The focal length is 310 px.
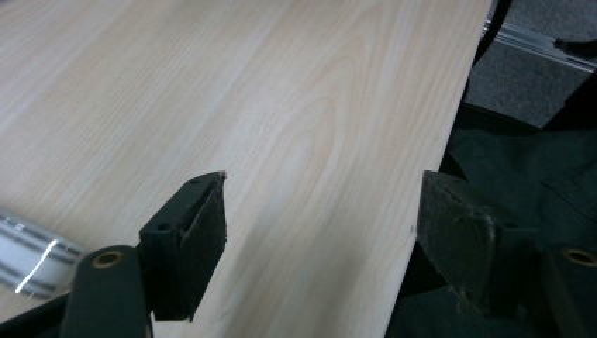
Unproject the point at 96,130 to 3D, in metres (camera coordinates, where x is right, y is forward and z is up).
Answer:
(-0.096, 0.144, 0.019)

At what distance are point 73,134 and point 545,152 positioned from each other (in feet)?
1.053

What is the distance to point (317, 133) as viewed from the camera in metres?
0.149

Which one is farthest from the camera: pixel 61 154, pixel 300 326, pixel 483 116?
pixel 483 116

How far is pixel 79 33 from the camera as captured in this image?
16.7 cm

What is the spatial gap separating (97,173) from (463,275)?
14.6 centimetres

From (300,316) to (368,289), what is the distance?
0.029 meters

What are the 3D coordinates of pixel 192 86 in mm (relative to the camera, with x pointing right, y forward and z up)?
(-55, 156, 42)

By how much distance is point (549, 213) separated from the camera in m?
0.220

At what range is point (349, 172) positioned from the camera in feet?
0.466

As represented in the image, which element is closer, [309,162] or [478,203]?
[478,203]

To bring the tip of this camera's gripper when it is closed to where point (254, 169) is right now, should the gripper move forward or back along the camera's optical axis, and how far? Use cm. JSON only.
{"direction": "forward", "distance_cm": 2.7}

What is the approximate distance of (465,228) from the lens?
7.4 cm

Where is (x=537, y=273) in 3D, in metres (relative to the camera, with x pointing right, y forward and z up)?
(0.050, 0.064, -0.022)

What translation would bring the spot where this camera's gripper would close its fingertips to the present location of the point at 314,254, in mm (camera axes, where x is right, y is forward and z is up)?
(-3, 14, -28)

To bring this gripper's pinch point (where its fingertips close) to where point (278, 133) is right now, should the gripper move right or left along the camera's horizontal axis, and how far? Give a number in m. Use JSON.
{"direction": "left", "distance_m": 0.019}

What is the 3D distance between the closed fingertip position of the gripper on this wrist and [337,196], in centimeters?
2.5

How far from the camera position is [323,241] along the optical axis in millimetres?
129

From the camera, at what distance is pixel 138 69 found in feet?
0.521

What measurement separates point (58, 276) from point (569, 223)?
0.973ft

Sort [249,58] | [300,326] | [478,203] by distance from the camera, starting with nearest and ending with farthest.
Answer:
1. [478,203]
2. [300,326]
3. [249,58]

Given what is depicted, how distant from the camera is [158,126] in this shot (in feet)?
0.482

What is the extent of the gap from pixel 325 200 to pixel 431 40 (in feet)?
0.384

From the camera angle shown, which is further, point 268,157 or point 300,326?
point 268,157

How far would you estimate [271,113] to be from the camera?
0.152 m

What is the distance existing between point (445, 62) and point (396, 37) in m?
0.031
